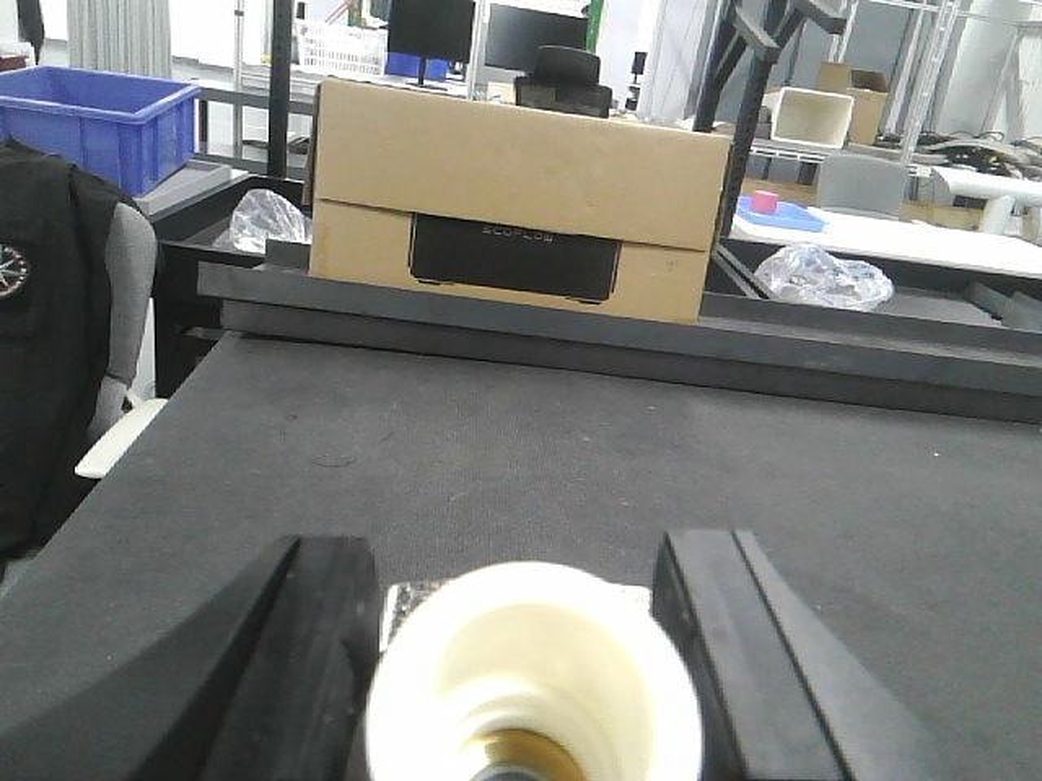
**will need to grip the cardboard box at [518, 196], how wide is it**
About 212mm across.

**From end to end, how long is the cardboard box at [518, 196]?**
That's around 461mm.

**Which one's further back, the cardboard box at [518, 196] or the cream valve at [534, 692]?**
The more distant is the cardboard box.

